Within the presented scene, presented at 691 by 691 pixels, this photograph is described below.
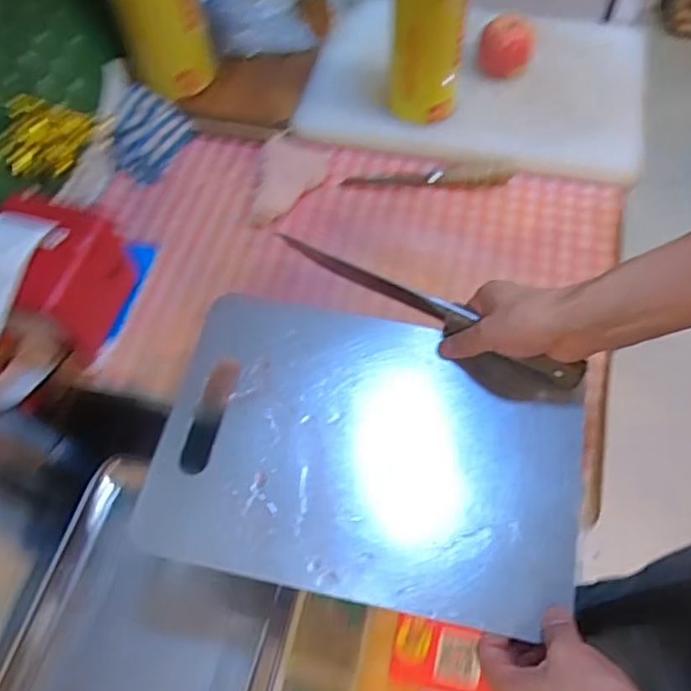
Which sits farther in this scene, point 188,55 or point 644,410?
point 644,410

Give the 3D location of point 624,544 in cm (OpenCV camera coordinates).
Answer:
(62.9, 44.9, 141.6)

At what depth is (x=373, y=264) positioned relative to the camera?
74.5 cm

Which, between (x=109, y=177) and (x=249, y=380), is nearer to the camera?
(x=249, y=380)

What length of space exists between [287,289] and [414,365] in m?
0.254

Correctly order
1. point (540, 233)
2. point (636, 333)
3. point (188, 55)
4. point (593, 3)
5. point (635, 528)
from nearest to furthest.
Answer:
point (636, 333) → point (540, 233) → point (188, 55) → point (593, 3) → point (635, 528)

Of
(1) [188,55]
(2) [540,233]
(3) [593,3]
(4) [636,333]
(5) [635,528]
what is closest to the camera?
(4) [636,333]

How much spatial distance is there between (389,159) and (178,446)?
0.490 metres

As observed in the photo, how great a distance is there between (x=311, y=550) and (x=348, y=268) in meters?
0.247

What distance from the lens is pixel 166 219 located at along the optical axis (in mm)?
785

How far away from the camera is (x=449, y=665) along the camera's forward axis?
662 mm

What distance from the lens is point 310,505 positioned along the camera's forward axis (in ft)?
1.622

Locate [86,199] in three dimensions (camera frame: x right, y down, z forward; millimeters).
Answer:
(-336, -189, 824)

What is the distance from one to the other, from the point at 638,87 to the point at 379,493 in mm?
726

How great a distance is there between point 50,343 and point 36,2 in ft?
1.245

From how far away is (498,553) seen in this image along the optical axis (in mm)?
476

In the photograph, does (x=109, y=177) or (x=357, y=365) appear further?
(x=109, y=177)

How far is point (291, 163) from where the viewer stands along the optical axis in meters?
0.826

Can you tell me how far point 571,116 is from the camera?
34.43 inches

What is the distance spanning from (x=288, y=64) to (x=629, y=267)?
62.9cm

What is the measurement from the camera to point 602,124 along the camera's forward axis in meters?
0.869

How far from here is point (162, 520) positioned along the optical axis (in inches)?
19.00

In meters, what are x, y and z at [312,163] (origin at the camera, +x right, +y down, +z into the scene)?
(-0.043, -0.239, 0.834)
